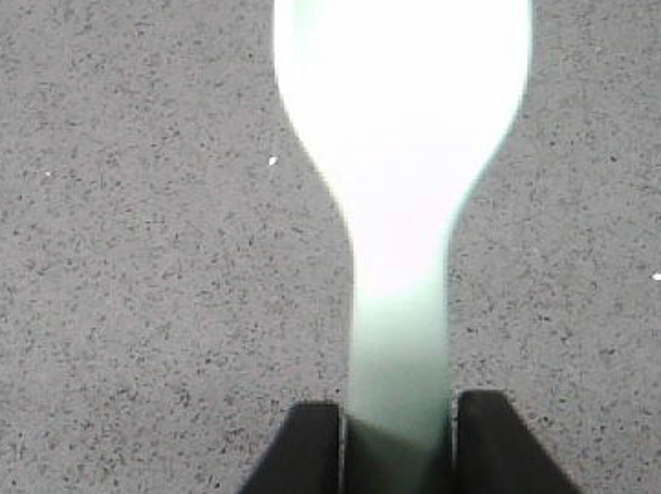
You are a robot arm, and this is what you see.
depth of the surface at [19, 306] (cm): 44.6
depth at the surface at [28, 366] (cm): 43.2
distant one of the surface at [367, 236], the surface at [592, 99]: surface at [592, 99]
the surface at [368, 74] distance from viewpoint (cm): 11.9
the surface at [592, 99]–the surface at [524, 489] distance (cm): 42.4
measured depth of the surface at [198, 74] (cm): 50.1
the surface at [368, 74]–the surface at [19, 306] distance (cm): 36.4
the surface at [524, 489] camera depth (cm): 9.0
